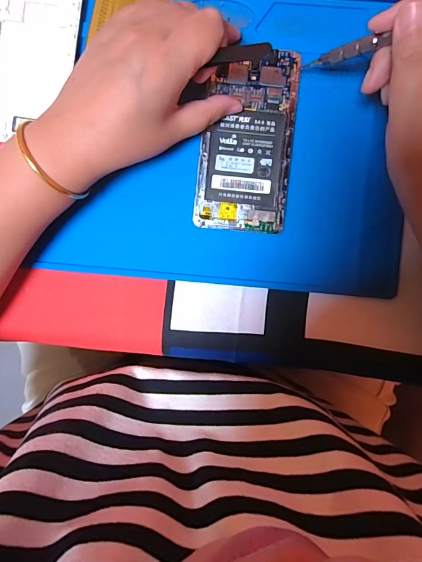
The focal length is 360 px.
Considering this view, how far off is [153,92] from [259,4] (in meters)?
0.137

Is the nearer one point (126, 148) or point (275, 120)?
point (126, 148)

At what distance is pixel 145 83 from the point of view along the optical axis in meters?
0.202

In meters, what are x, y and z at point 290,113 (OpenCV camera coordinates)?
(0.061, -0.132, 0.270)

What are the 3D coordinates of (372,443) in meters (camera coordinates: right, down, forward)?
(0.124, 0.122, 0.305)

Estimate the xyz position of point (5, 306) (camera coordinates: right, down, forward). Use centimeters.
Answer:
(-17.0, 1.8, 29.1)

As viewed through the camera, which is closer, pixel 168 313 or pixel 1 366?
pixel 168 313

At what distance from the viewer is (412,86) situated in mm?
194

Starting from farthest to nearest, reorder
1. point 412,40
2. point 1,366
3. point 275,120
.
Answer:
point 1,366 > point 275,120 > point 412,40

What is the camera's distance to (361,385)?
0.503 meters

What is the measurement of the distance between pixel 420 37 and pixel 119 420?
299mm

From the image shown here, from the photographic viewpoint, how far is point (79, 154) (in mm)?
219

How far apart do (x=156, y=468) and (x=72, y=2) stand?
0.345 meters

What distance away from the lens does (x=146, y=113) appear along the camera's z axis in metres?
0.214

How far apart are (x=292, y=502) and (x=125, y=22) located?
31.0cm

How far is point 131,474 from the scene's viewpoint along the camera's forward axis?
24.2 centimetres

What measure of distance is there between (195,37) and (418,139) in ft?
0.463

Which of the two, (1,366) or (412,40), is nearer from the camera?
(412,40)

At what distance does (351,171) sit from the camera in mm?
281

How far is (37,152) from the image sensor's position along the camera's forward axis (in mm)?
216

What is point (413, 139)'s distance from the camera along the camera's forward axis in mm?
205

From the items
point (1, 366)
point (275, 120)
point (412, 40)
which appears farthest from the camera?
point (1, 366)

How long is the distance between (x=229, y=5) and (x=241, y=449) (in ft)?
1.089
